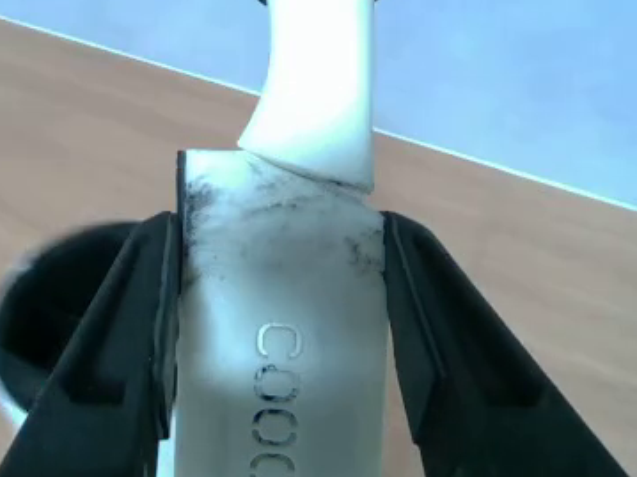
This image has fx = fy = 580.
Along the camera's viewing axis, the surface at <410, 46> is 66 centimetres out.
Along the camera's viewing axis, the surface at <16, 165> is 72 centimetres out.
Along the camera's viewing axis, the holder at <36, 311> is 32 centimetres out.
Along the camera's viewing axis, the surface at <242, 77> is 78 centimetres out.
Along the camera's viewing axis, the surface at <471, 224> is 68 centimetres out.
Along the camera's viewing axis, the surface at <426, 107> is 70 centimetres out.
